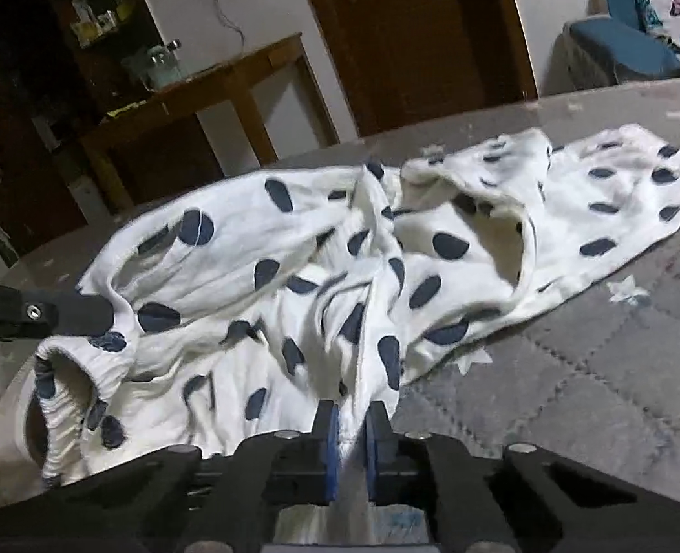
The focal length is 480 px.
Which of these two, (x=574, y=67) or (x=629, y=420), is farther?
(x=574, y=67)

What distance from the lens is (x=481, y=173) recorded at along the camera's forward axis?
11.59 inches

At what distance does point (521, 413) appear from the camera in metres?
0.179

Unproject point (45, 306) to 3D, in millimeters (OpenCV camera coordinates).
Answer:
(-115, 11, 162)

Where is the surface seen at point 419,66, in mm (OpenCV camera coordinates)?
(385, -1030, 2163)

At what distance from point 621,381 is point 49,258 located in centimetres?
79.2

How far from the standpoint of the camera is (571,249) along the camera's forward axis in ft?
0.796

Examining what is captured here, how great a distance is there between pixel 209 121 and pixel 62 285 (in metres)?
2.019

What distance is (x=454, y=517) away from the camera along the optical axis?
0.060m

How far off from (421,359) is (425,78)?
2.259 m

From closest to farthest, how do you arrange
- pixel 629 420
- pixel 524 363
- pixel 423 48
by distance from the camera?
pixel 629 420
pixel 524 363
pixel 423 48

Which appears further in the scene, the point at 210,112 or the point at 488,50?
the point at 210,112

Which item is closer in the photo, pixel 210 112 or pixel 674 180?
pixel 674 180

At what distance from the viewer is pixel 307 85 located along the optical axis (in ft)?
7.007

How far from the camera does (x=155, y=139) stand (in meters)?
2.485

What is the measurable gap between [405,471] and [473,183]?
222mm

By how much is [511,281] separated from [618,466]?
105 mm

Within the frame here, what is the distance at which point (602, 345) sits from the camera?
0.624 feet

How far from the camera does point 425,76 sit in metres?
2.190

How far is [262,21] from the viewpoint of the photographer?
2.006 metres

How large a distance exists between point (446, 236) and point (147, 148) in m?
2.662

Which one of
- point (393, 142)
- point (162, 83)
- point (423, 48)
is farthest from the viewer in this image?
point (423, 48)

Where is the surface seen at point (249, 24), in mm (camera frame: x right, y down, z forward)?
(-429, -1199, 2022)
